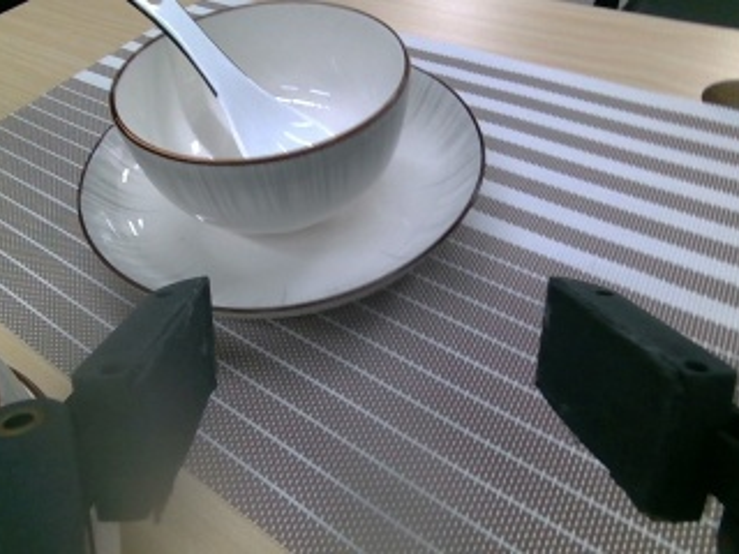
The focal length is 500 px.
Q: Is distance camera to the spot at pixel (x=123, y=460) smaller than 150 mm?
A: yes
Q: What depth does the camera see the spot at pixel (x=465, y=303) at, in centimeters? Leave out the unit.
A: 20.8
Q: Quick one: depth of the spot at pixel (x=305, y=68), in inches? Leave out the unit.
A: 9.0
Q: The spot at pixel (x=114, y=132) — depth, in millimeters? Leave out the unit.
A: 237
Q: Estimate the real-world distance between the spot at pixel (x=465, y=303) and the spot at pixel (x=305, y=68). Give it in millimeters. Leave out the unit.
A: 128
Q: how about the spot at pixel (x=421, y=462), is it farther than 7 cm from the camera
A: yes
